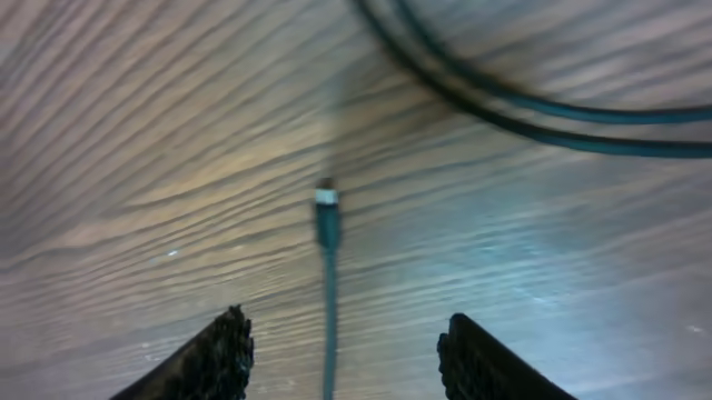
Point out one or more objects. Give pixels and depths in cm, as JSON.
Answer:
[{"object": "charger", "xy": [329, 279], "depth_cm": 17.6}]

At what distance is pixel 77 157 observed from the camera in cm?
17.9

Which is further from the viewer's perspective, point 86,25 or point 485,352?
point 86,25

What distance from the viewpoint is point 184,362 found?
66 millimetres

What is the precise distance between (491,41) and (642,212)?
0.086 meters

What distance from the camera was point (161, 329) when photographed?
0.218m

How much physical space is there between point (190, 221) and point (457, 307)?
0.136 meters

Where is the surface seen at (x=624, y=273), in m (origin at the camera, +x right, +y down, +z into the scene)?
(0.109, 0.030, 0.144)

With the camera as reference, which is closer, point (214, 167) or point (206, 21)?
point (206, 21)

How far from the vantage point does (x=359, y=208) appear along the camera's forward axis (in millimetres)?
157

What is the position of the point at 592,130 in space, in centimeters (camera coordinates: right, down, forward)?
(8.4, -2.4, 12.6)

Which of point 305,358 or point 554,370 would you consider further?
point 305,358

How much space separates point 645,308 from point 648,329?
1.1 centimetres

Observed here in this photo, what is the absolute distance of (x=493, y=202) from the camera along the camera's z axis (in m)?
0.144

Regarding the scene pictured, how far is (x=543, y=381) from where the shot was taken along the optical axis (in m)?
0.060

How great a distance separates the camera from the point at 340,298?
7.06 inches

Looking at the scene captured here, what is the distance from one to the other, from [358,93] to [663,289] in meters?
0.144

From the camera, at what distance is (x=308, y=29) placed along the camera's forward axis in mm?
133
